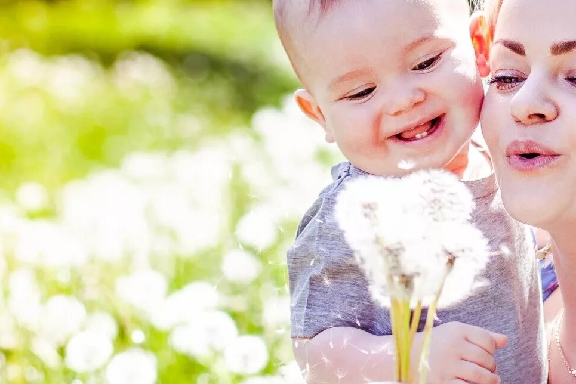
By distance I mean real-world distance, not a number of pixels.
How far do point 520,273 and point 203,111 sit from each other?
27.9ft

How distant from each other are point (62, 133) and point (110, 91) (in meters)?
2.13

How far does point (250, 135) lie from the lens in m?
8.44

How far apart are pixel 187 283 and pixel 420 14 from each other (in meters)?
2.90

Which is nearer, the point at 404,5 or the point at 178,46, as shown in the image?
the point at 404,5

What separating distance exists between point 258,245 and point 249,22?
61.3 feet

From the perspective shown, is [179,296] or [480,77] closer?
[480,77]

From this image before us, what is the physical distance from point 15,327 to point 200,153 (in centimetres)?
227

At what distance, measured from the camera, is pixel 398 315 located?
3.96 ft

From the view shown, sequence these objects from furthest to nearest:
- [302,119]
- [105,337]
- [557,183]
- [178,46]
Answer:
[178,46] > [302,119] > [105,337] > [557,183]

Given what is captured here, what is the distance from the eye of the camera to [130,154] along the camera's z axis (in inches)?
302

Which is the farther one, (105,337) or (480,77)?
(105,337)

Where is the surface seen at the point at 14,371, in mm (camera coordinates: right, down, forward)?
(-881, 585, 3738)

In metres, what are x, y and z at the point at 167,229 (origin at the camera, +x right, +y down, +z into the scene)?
(-0.52, 0.17, 4.99)

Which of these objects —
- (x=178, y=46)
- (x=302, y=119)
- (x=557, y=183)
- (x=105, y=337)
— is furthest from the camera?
(x=178, y=46)

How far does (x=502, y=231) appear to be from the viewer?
75.3 inches

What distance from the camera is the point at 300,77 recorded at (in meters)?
2.08

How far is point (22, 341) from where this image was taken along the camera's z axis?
12.1 ft

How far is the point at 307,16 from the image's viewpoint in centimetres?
195

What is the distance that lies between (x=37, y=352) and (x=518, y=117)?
2427 millimetres

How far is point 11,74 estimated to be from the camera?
10815 millimetres

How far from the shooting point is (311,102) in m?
2.08

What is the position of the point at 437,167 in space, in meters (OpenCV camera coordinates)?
(0.25, -0.04, 1.91)
